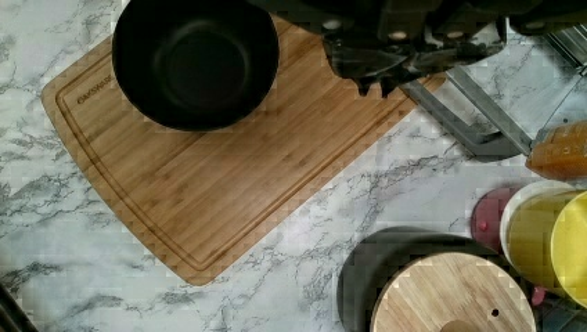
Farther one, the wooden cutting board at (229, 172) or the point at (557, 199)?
wooden cutting board at (229, 172)
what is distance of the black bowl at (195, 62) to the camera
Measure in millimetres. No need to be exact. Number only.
495
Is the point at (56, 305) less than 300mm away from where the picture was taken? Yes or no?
No
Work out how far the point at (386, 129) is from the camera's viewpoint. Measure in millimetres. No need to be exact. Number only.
509
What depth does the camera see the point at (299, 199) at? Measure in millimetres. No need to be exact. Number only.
494
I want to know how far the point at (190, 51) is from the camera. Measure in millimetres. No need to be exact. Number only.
494
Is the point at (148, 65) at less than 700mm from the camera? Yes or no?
Yes
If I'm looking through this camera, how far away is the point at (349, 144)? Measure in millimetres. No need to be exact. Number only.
505
